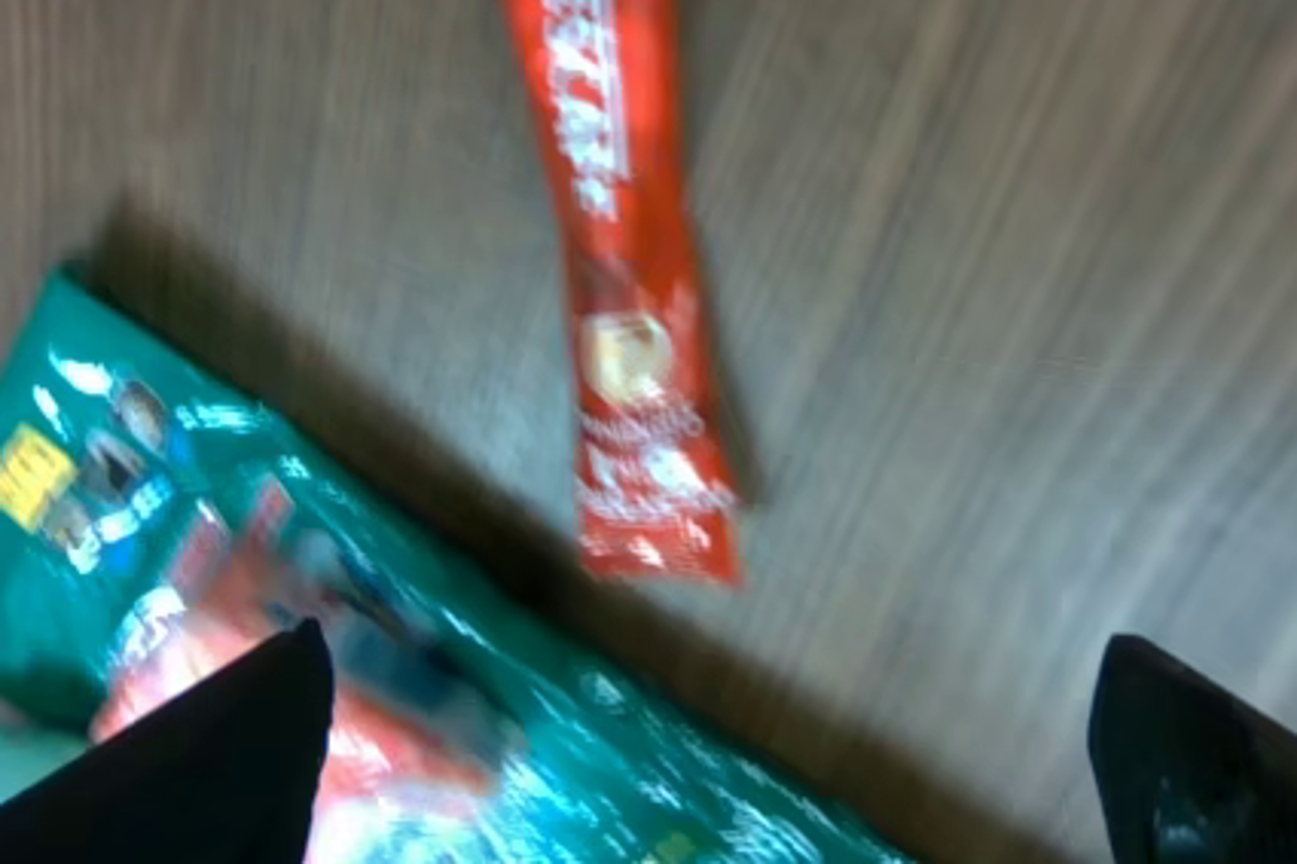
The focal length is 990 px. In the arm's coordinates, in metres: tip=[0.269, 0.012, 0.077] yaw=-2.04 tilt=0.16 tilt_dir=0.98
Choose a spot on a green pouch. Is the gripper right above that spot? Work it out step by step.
Green pouch: at (120, 441)
Spot straight below the gripper: (794, 315)
Offset right in the picture ≈ -0.130 m
Offset up in the picture ≈ -0.029 m
Picture right, in the arm's axes = (cos(yaw), sin(yaw)) = (cos(-2.04), sin(-2.04)) = (-0.452, -0.892)
Picture up, in the arm's axes = (-sin(yaw), cos(yaw)) = (0.892, -0.452)
Move = offset right · picture right + offset up · picture up = -0.130 · (-0.452, -0.892) + (-0.029) · (0.892, -0.452) = (0.033, 0.129) m
New position = tip + move = (0.269, 0.012) + (0.033, 0.129) = (0.302, 0.141) m
Length of the move = √(0.033² + 0.129²) = 0.133 m
Lined up (within 0.02 m)? 0.133 ≥ 0.02, so no
